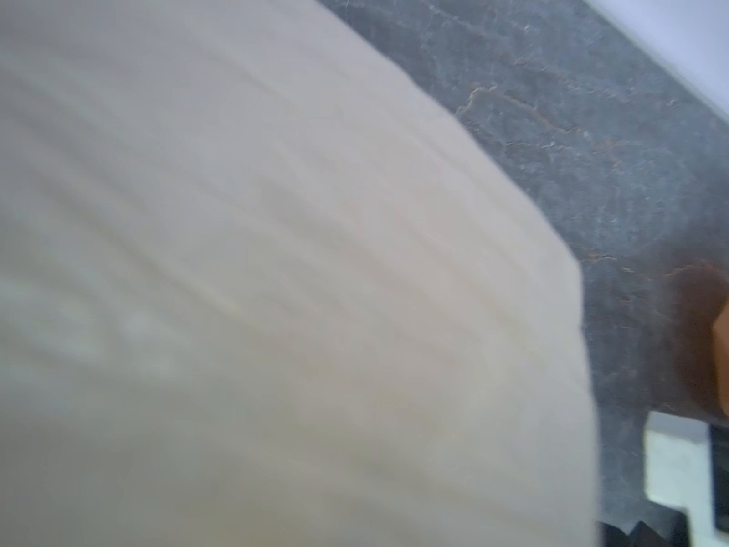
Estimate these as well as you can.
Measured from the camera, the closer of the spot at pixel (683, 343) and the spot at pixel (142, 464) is the spot at pixel (142, 464).
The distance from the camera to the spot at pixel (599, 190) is 26.2 centimeters.
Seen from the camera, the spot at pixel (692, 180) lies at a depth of 29.3 centimeters.
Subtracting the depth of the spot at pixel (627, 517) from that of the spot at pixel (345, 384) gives -5.3 centimeters.
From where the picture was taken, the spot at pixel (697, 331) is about 28.5 centimeters away.
